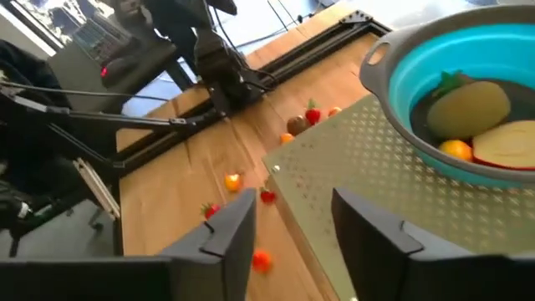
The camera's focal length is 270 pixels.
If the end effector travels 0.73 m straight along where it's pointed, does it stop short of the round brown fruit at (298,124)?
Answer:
no
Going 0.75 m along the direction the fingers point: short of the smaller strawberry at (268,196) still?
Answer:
no
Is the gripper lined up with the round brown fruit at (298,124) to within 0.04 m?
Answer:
no
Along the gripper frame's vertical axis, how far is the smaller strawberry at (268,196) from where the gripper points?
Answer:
0.197 m down
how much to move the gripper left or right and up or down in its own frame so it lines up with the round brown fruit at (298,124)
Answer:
0.039 m right; 0.089 m down
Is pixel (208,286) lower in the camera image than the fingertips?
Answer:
yes
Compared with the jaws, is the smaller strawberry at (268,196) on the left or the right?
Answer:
left
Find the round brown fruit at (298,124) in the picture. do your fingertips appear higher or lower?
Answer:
lower
